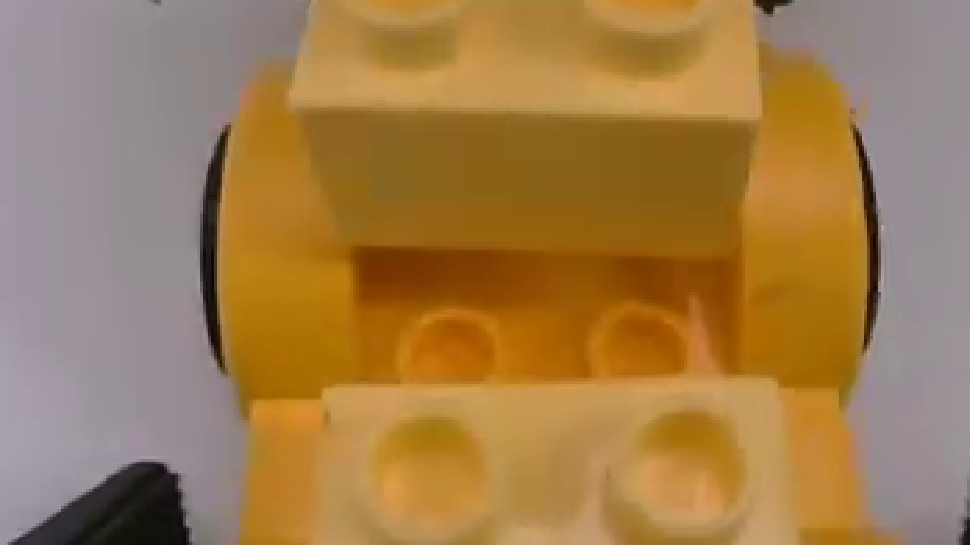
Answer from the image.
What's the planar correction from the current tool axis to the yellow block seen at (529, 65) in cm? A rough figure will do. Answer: 0 centimetres left, 4 centimetres up
